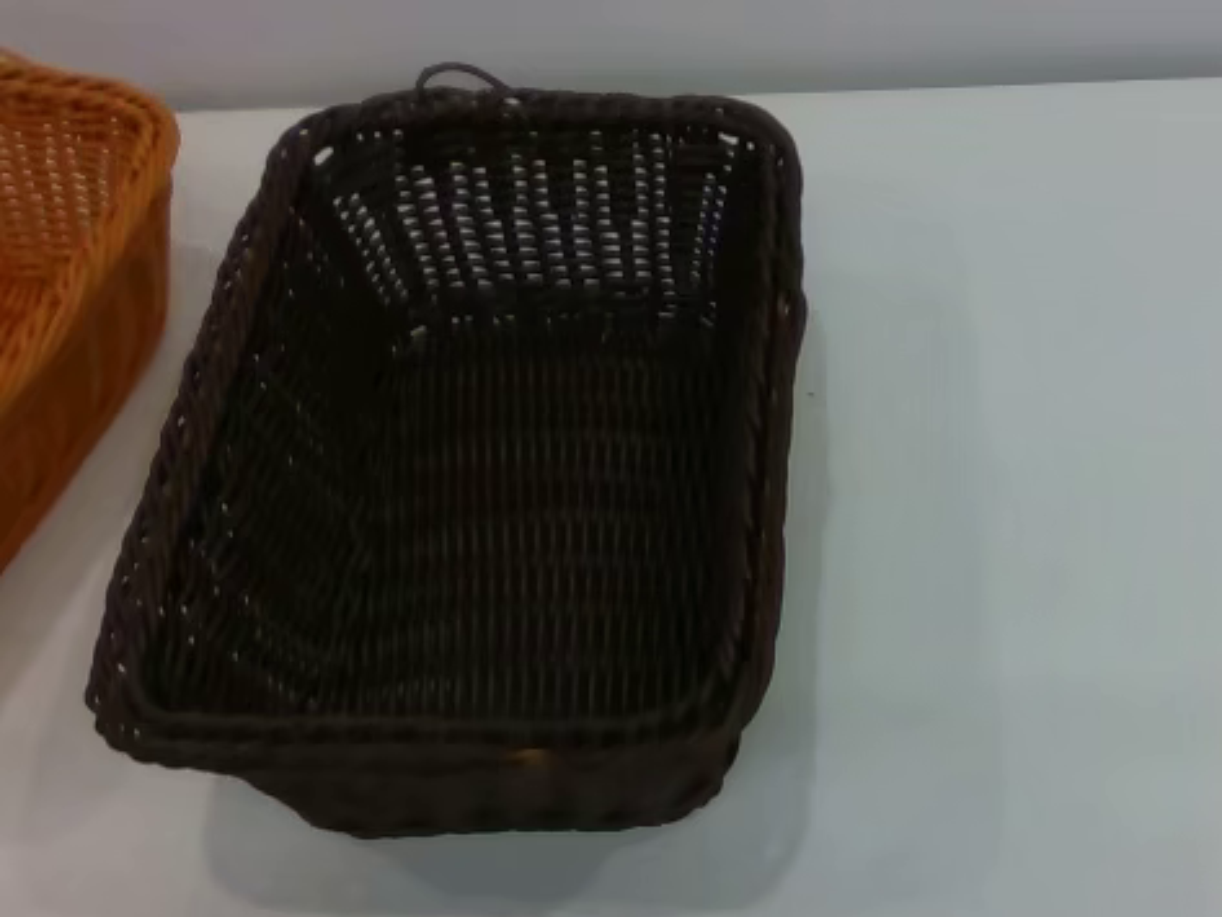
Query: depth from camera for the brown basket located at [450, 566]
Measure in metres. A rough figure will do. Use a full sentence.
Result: The brown basket located at [450, 566] appears at a camera distance of 0.55 metres.
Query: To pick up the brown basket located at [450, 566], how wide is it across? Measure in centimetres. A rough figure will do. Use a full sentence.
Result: The brown basket located at [450, 566] is approximately 19 centimetres in width.
